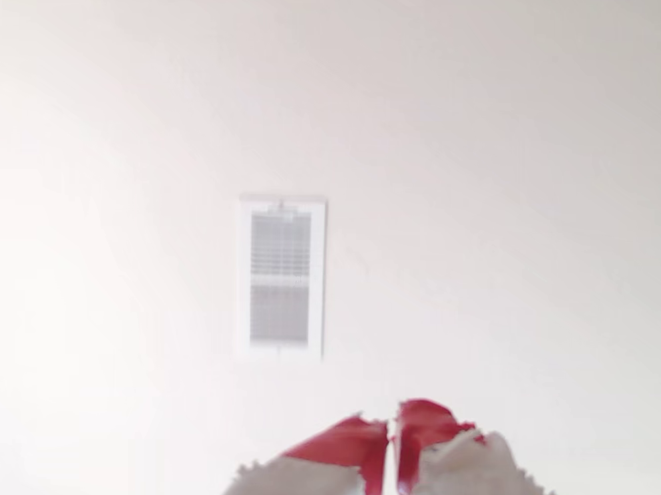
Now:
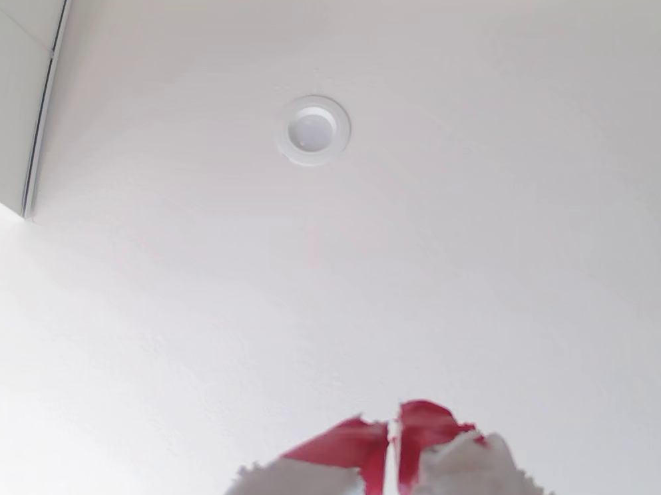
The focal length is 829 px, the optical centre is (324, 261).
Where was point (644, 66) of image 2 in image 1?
out of view
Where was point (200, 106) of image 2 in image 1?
out of view
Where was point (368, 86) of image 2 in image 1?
out of view
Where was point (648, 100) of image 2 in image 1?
out of view
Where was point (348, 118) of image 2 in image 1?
out of view
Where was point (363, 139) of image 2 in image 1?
out of view
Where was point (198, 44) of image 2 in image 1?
out of view
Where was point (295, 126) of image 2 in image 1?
out of view
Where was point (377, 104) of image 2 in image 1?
out of view
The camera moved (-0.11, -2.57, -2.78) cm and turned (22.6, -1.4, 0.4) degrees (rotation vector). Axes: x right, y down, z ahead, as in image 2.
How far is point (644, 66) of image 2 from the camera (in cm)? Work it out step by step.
Match in image 1: out of view, so can't triangulate
Depth ~ 172.4 cm
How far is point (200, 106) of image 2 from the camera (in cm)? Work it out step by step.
Match in image 1: out of view, so can't triangulate
Depth ~ 175.8 cm
